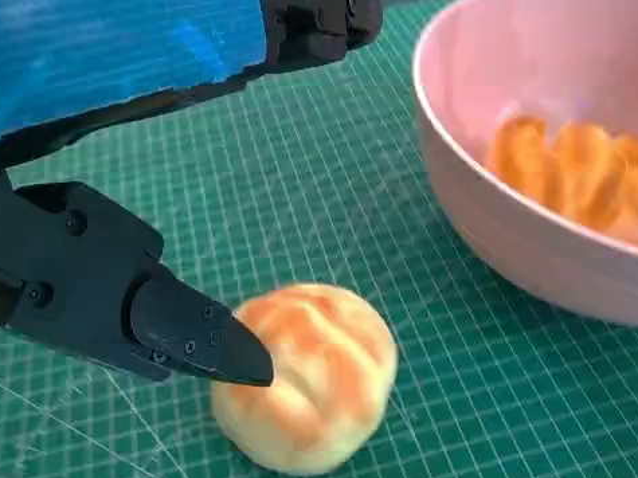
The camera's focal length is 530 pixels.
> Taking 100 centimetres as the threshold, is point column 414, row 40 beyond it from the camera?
no
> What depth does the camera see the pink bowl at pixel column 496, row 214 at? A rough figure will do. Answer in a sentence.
The pink bowl at pixel column 496, row 214 is at a depth of 20 centimetres.
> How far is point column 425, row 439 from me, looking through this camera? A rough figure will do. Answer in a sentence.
Measured from the camera, point column 425, row 439 is 23 centimetres away.
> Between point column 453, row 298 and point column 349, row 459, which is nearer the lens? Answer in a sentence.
Point column 349, row 459 and point column 453, row 298 differ in depth, and the closer of them is point column 349, row 459.
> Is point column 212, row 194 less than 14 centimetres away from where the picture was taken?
no
